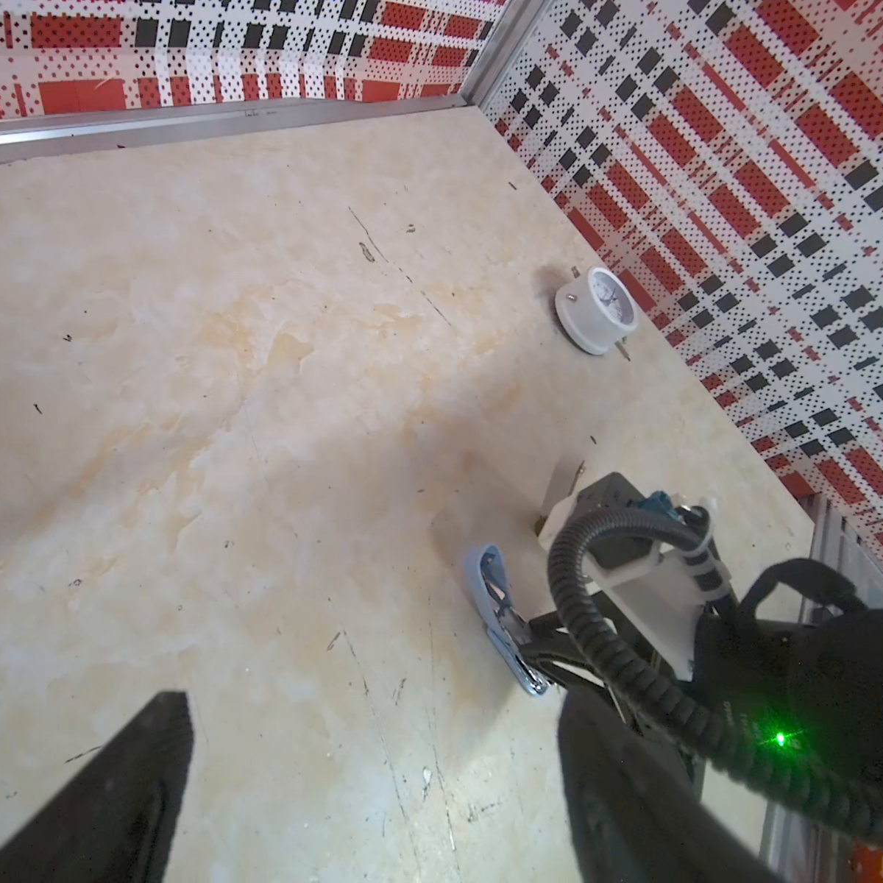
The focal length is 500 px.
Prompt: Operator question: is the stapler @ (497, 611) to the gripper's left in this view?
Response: No

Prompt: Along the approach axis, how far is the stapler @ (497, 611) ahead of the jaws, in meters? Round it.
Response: 0.20m

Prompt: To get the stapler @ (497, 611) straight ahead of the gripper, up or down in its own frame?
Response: Down

